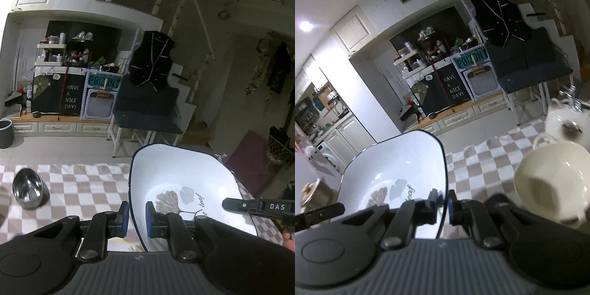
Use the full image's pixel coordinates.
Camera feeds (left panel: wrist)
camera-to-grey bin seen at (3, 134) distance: 1.30 meters
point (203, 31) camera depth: 1.77 meters
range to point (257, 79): 1.63 meters
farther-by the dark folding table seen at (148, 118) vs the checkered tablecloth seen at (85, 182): 1.56 meters
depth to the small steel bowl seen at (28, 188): 0.32 meters
